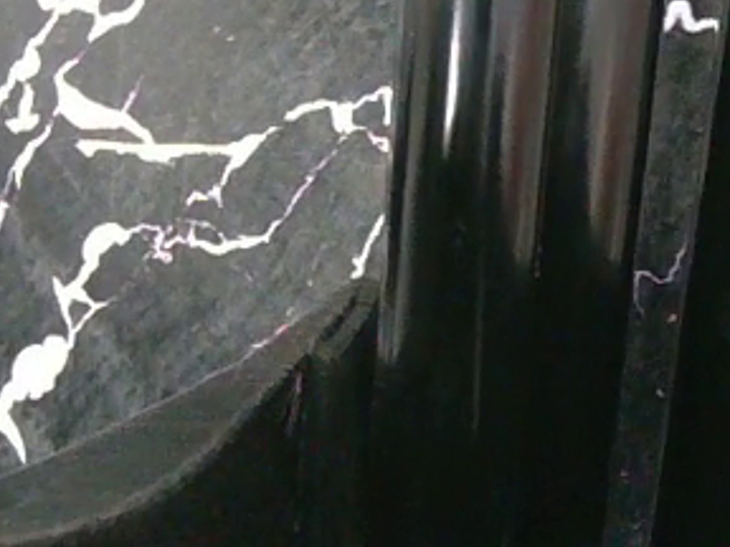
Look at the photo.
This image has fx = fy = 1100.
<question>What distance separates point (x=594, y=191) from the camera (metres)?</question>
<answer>The camera is 0.112 metres from point (x=594, y=191).</answer>
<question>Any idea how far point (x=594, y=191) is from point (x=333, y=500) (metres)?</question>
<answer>Somewhere around 0.043 metres.</answer>
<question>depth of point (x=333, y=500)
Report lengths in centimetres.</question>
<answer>Maybe 12.3 centimetres.</answer>
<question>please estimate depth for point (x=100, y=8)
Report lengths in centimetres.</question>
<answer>The camera is 20.4 centimetres from point (x=100, y=8).</answer>
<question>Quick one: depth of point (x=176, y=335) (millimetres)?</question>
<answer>That's 201 millimetres.</answer>
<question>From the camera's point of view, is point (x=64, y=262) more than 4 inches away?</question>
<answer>Yes</answer>
